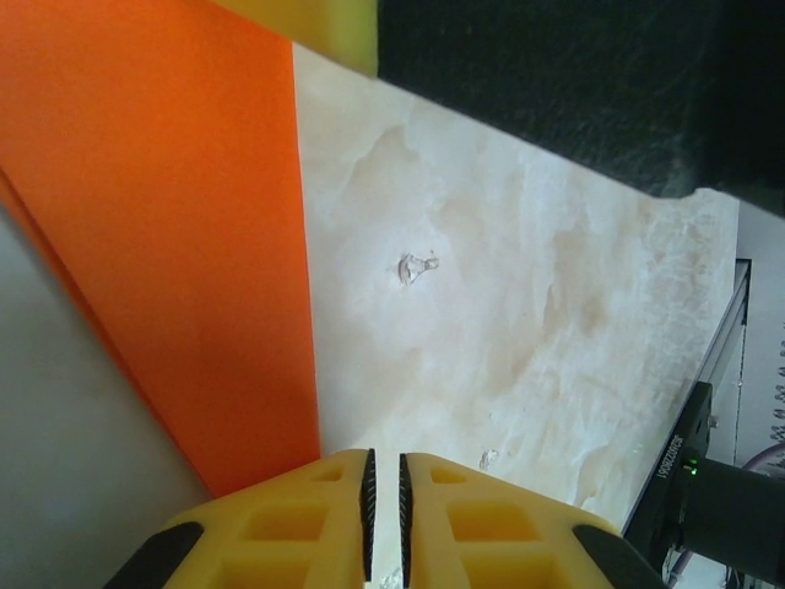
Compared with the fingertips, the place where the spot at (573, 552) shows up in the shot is lower.
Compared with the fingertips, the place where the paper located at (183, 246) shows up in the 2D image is higher.
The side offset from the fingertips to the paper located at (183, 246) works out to 3.1 centimeters left.
